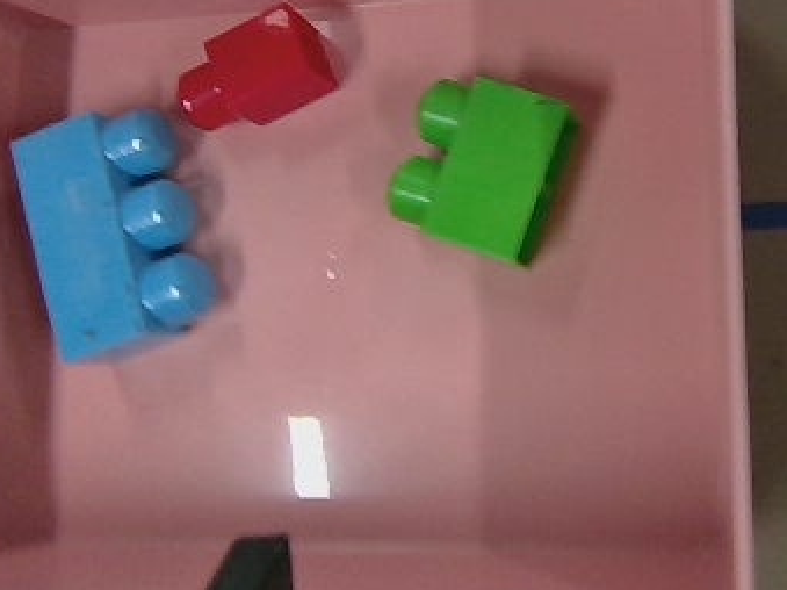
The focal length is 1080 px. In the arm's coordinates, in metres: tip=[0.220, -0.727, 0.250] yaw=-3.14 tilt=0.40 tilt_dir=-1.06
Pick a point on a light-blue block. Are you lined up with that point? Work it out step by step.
Light-blue block: pixel (105, 221)
Going straight down, the gripper lands at: (713, 474)
Error right in the picture ≈ -0.229 m
Error up in the picture ≈ 0.101 m
Picture right, in the arm's axes = (cos(yaw), sin(yaw)) = (cos(-3.14), sin(-3.14)) = (-1.000, -0.002)
Picture up, in the arm's axes = (-sin(yaw), cos(yaw)) = (0.002, -1.000)
Move = error right * picture right + error up * picture up = -0.229 * (-1.000, -0.002) + 0.101 * (0.002, -1.000) = (0.229, -0.101) m
Goal = tip + move = (0.220, -0.727) + (0.229, -0.101) = (0.449, -0.828) m
Distance to move = sqrt(0.229^2 + (-0.101)^2) = 0.250 m
Lined up (within 0.02 m)? 0.250 >= 0.02, so no
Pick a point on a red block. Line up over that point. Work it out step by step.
Red block: pixel (265, 70)
Going straight down, the gripper lands at: (713, 474)
Error right in the picture ≈ -0.163 m
Error up in the picture ≈ 0.157 m
Picture right, in the arm's axes = (cos(yaw), sin(yaw)) = (cos(-3.14), sin(-3.14)) = (-1.000, -0.002)
Picture up, in the arm's axes = (-sin(yaw), cos(yaw)) = (0.002, -1.000)
Move = error right * picture right + error up * picture up = -0.163 * (-1.000, -0.002) + 0.157 * (0.002, -1.000) = (0.163, -0.157) m
Goal = tip + move = (0.220, -0.727) + (0.163, -0.157) = (0.383, -0.884) m
Distance to move = sqrt(0.163^2 + (-0.157)^2) = 0.226 m
Lined up to begin with (within 0.02 m)? 0.226 >= 0.02, so no
